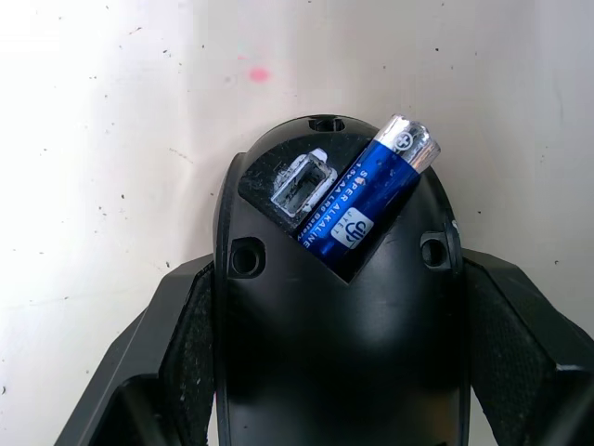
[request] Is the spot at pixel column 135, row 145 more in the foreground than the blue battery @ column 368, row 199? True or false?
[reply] False
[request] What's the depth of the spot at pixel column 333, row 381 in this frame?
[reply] Looks like 77 mm.
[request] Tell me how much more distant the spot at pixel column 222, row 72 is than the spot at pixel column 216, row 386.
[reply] Depth difference is 32 mm.
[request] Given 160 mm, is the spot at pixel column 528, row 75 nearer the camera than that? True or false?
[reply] True
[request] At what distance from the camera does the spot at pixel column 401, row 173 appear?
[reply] Depth: 78 mm.
